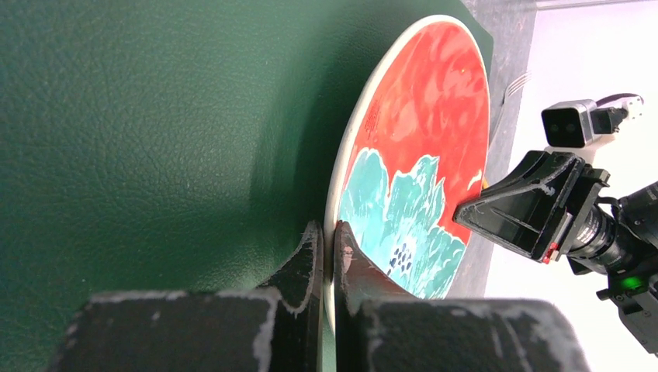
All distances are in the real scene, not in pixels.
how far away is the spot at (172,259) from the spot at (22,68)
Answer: 0.062 m
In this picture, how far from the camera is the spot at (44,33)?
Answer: 0.071 m
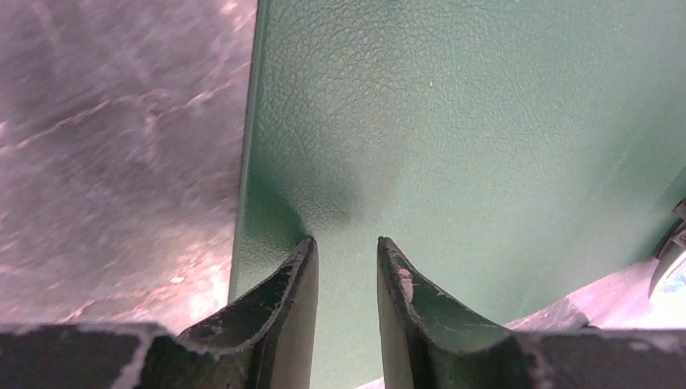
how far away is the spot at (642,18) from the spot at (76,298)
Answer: 0.233 m
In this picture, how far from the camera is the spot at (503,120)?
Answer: 0.171 m
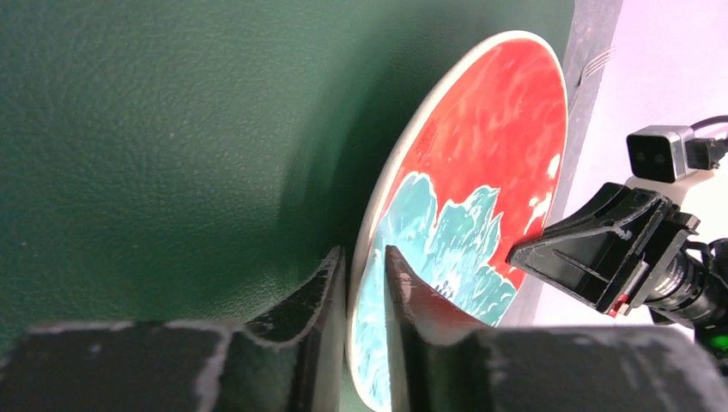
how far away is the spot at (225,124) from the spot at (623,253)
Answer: 0.304 m
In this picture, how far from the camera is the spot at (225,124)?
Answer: 0.102 m
